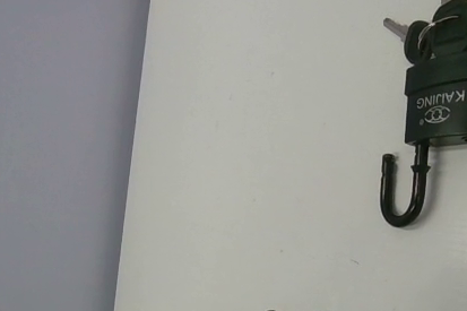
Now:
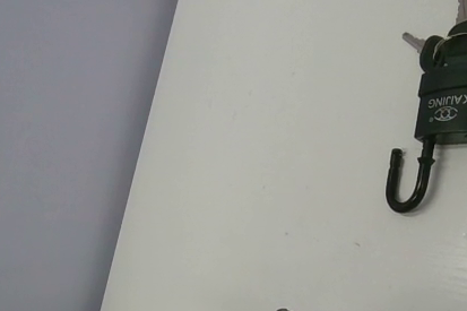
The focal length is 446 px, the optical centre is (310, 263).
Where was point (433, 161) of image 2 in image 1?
[429, 167]
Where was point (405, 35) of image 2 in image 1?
[386, 21]
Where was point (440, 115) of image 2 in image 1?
[431, 117]
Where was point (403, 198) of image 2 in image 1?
[399, 210]
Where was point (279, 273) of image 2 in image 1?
[279, 293]
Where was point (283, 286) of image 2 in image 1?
[283, 307]
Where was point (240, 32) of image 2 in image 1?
[214, 30]
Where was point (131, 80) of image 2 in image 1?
[113, 91]
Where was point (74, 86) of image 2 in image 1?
[54, 106]
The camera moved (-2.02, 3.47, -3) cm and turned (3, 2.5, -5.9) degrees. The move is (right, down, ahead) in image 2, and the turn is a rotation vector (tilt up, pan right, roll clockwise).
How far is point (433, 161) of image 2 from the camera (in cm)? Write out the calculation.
In image 1: (429, 167)
Lens distortion: small
Corrected for the turn = (429, 167) rotated by (-3, -2.5, 5.9) degrees = (415, 203)
Parallax in y = 203 - 161 = 42 px
Pixels from centre = 203 - 263 = -60 px
Depth = (focal length * move down - pixels from centre * move ahead) / parallax = (446 * 3.47 - (-60) * (-3)) / 42 = (1547.62 - 180) / 42 = 1367.62 / 42 = 32.6 cm
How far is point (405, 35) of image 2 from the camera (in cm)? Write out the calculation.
In image 1: (386, 21)
Lens distortion: small
Corrected for the turn = (386, 21) rotated by (-3, -2.5, 5.9) degrees = (387, 60)
Parallax in y = 60 - 35 = 25 px
Pixels from centre = 60 - 263 = -203 px
Depth = (focal length * move down - pixels from centre * move ahead) / parallax = (446 * 3.47 - (-203) * (-3)) / 25 = (1547.62 - 609) / 25 = 938.62 / 25 = 37.5 cm
